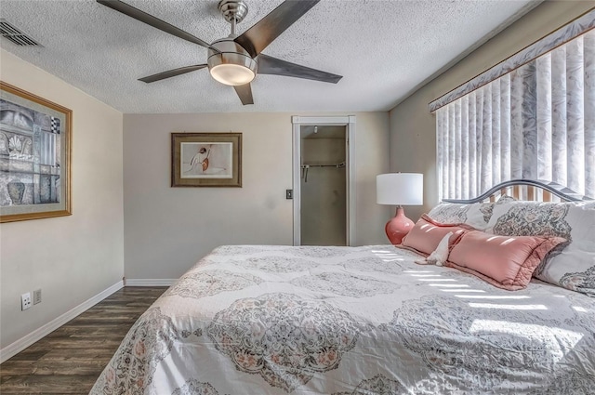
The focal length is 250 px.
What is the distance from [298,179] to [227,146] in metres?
1.04

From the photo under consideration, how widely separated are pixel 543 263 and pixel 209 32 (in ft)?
7.65

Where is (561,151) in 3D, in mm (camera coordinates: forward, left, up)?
(1388, -1467, 253)

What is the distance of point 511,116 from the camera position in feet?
5.45

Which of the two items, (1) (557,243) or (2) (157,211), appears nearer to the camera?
(1) (557,243)

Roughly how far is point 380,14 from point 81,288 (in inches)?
142

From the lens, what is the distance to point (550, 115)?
1433 mm

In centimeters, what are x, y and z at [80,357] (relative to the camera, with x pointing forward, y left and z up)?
(184, 160, -118)

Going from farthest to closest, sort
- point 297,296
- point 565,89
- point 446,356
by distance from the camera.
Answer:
1. point 565,89
2. point 297,296
3. point 446,356

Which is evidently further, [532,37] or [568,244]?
[532,37]

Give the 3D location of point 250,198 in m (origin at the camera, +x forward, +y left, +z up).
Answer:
(3.33, 0.63, -0.01)

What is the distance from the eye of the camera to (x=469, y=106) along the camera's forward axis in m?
2.02

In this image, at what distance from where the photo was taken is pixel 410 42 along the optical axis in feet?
6.01

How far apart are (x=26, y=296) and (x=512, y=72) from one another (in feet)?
12.9

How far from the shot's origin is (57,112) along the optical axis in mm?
2289

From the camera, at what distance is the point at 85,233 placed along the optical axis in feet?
8.72

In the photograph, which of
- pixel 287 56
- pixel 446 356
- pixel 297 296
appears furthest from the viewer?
pixel 287 56

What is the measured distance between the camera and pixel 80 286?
8.45 feet

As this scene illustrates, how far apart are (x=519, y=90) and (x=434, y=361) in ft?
5.71

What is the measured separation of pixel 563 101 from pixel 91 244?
4105mm

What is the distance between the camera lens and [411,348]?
0.85 meters

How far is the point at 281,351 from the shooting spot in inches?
34.6

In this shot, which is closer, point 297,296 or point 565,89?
point 297,296
